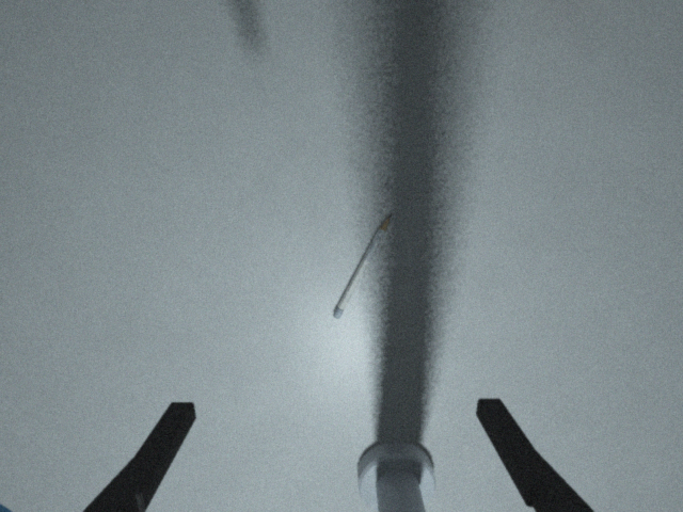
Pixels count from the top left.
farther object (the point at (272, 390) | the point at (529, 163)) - The point at (272, 390).
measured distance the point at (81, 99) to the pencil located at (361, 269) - 29cm.
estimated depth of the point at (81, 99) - 29cm.
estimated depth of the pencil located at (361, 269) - 32cm.
